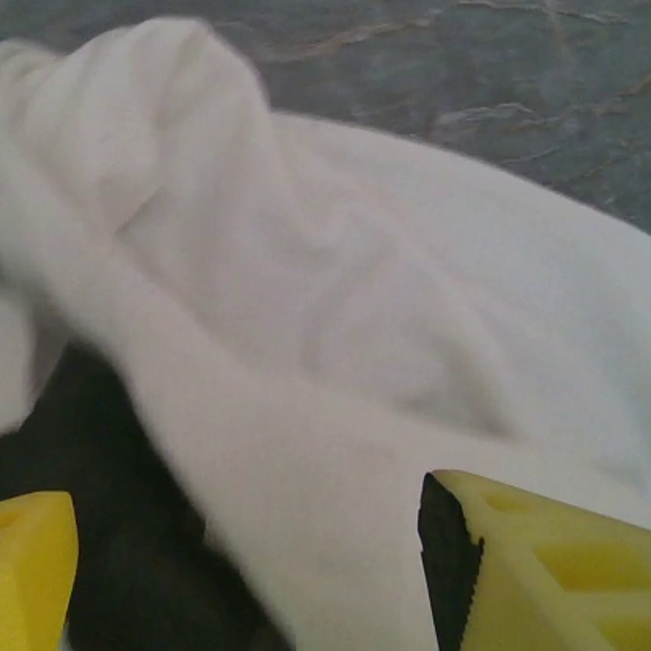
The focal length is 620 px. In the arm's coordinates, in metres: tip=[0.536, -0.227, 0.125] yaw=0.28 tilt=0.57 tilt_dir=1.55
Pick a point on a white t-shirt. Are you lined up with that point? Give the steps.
White t-shirt: at (293, 257)
Where the gripper would land: (199, 433)
Offset right in the picture ≈ 0.028 m
Offset up in the picture ≈ 0.046 m
Picture right, in the arm's axes = (cos(yaw), sin(yaw)) = (cos(0.28), sin(0.28)) = (0.961, 0.276)
Picture up, in the arm's axes = (-sin(yaw), cos(yaw)) = (-0.276, 0.961)
Move = offset right × picture right + offset up × picture up = 0.028 × (0.961, 0.276) + 0.046 × (-0.276, 0.961) = (0.014, 0.052) m
Goal = tip + move = (0.536, -0.227) + (0.014, 0.052) = (0.550, -0.175) m
Distance to move = √(0.014² + 0.052²) = 0.054 m
Lined up (within 0.02 m)? 0.054 ≥ 0.02, so no
